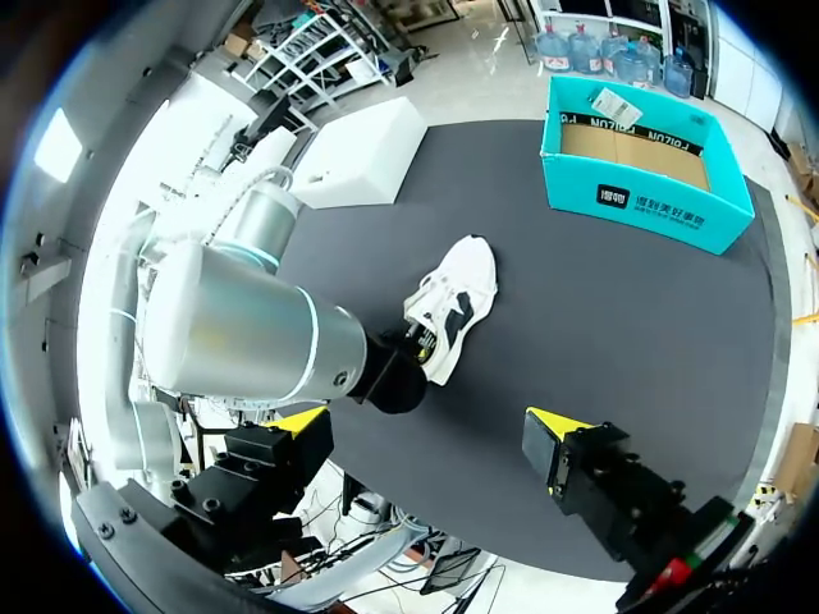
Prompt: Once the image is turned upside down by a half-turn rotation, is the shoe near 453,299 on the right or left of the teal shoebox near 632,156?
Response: Right.

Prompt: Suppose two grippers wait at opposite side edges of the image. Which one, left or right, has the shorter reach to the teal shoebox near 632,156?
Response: Right.

